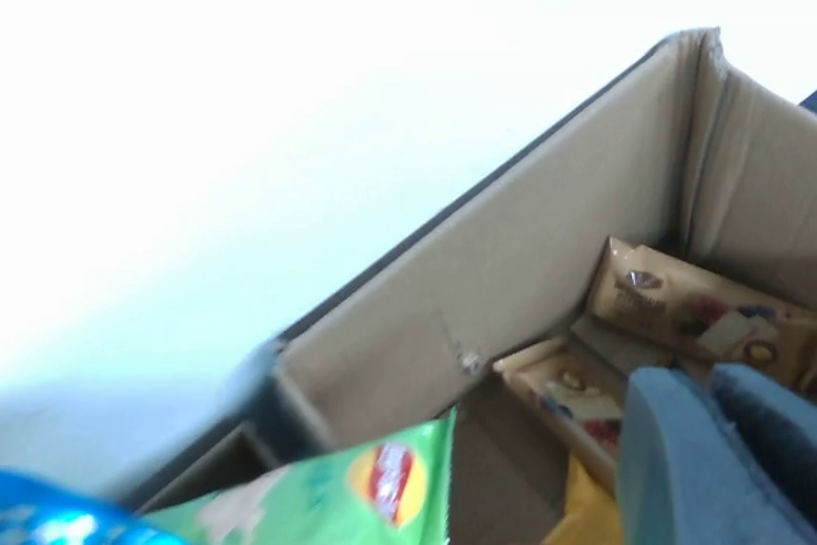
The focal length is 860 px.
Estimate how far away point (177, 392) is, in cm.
39.3
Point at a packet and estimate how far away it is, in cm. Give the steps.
Pixel: (652, 294)
Edges: (688, 355), (719, 276)
Span in pixels = √((719 - 688)² + (355 - 276)²) = 85 px
True span ≈ 5.7 cm
Distance = focal length · true span / span in pixels = 860 · 5.7 / 85 = 57.7 cm
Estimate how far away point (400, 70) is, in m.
0.348
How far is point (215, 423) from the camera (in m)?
0.428
